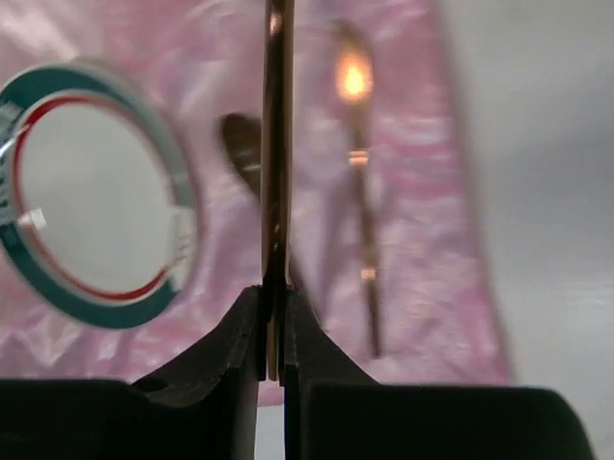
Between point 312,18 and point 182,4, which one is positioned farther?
point 182,4

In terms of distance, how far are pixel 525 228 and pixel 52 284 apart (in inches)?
13.94

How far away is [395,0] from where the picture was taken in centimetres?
24.3

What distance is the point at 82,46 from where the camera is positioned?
1.034ft

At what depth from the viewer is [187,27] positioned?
0.284m

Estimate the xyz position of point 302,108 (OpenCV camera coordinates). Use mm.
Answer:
(-3, -68, 260)

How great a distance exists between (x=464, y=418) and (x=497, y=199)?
0.837ft

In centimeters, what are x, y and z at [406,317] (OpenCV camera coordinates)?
(6.3, 5.6, 29.6)

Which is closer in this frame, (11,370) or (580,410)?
(580,410)

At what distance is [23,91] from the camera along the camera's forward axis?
0.329 m

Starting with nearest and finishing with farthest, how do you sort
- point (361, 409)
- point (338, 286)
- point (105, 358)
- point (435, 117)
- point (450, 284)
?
point (361, 409), point (435, 117), point (450, 284), point (338, 286), point (105, 358)

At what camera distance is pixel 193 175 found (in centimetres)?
30.4

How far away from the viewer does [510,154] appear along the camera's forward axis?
0.845 ft

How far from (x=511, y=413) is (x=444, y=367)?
11.06 inches

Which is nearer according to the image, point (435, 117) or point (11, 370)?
point (435, 117)

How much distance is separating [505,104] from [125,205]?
258 mm

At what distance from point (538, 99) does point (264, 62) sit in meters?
0.150

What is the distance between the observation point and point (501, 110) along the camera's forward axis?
253 mm

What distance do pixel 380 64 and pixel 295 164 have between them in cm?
7.1

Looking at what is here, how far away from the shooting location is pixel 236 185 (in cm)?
29.1

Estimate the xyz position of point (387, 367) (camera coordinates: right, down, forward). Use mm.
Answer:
(53, 92, 309)

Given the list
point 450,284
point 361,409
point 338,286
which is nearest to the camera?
point 361,409

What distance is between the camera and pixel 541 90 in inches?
9.63
